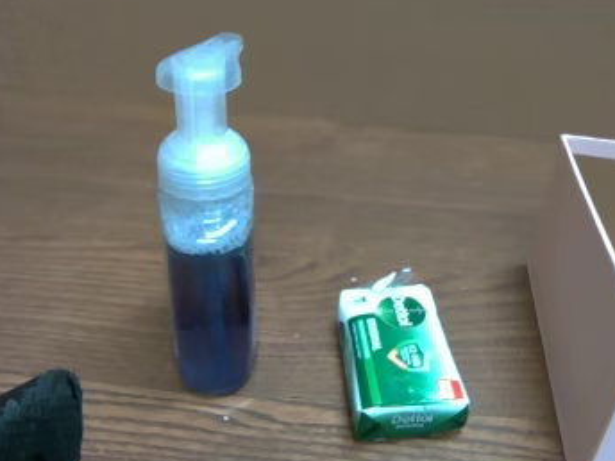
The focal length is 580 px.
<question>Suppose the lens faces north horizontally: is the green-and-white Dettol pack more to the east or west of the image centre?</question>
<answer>east</answer>
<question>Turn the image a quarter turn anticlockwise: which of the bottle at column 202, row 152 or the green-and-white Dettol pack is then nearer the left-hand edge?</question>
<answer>the bottle</answer>
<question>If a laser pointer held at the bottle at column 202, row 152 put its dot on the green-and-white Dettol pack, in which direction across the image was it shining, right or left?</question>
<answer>right</answer>
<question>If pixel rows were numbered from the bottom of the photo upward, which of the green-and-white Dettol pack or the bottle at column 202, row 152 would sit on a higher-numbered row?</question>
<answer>the bottle</answer>
